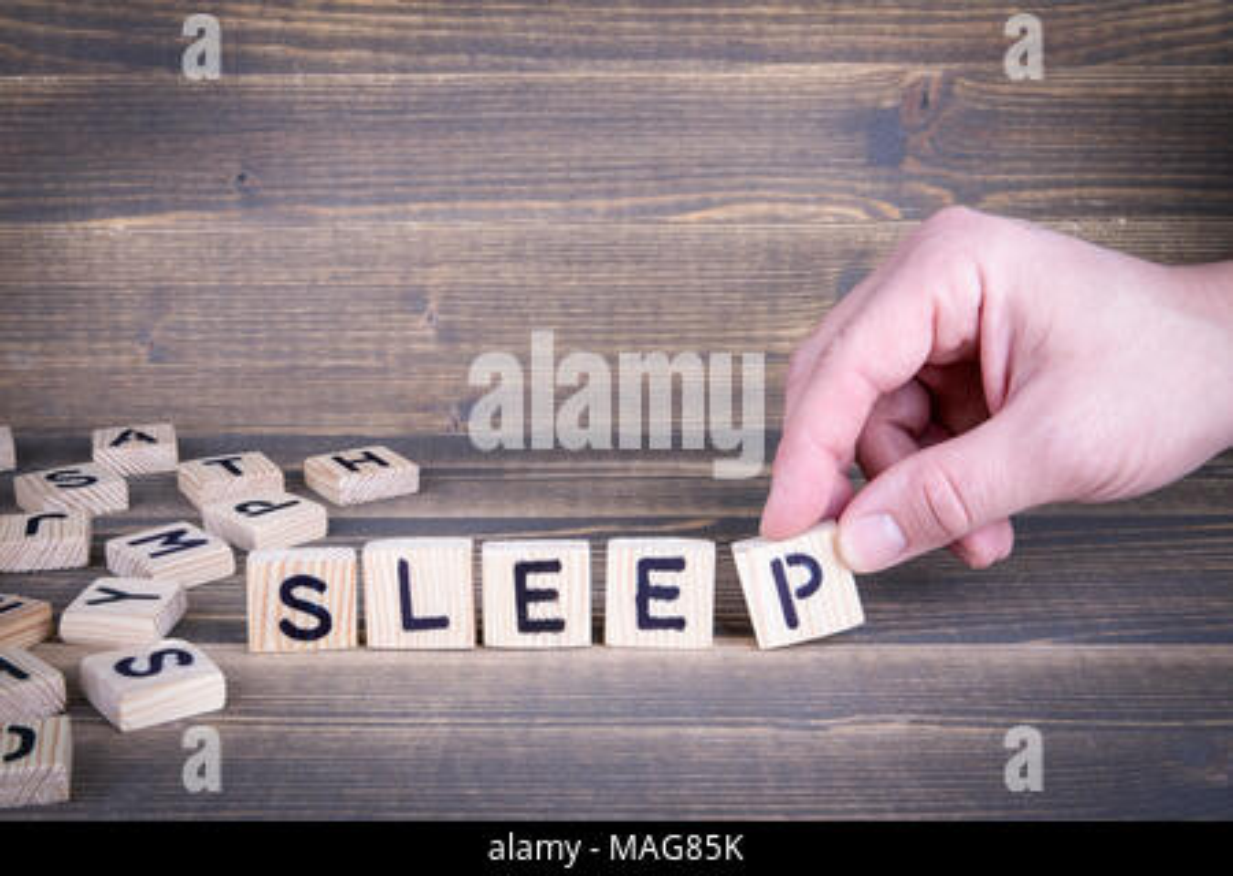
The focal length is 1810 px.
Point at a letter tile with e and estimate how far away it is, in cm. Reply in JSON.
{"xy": [538, 595], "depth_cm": 34.5}
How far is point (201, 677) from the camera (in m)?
0.32
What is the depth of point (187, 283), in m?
0.47
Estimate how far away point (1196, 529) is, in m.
0.40
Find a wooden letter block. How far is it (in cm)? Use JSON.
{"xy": [152, 683], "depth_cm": 32.1}
